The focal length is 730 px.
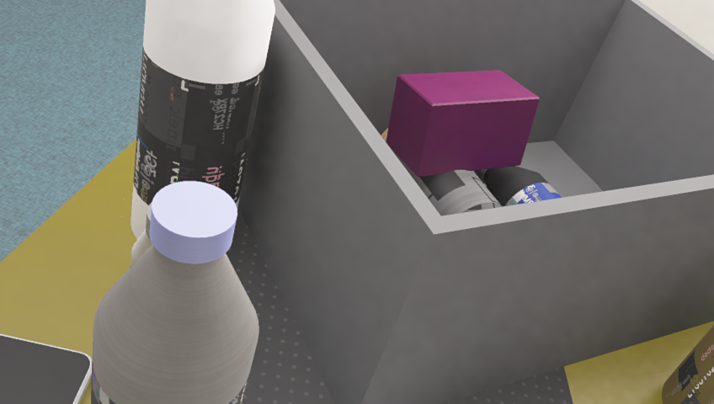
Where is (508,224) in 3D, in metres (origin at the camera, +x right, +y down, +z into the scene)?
(0.077, 0.011, 0.370)

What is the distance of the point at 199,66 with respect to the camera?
0.43 m

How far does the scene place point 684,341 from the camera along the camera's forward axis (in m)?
0.59

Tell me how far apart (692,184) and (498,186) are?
0.20 metres

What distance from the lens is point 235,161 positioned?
0.49 meters

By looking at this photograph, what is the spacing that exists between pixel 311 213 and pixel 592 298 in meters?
0.19

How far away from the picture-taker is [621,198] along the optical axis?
0.41 m

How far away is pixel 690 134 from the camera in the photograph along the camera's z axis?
2.089 feet

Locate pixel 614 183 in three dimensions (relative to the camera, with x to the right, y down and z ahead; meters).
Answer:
(0.252, -0.018, 0.717)

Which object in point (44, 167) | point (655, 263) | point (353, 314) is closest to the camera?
point (353, 314)

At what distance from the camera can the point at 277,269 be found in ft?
1.72

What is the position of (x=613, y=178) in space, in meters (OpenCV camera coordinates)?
(0.252, -0.024, 0.717)

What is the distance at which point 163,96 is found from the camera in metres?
0.44

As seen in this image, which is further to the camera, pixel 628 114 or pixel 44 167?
pixel 44 167

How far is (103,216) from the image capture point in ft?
1.77

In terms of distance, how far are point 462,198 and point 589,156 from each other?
24.1 cm

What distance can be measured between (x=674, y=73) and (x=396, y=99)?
10.12 inches

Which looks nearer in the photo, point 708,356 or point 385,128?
point 708,356

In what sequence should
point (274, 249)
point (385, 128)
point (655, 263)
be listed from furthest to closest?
point (385, 128) → point (274, 249) → point (655, 263)

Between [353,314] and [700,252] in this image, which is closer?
[353,314]

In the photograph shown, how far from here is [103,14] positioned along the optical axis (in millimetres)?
2123

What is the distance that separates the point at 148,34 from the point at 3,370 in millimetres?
211

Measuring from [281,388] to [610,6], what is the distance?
0.46 meters
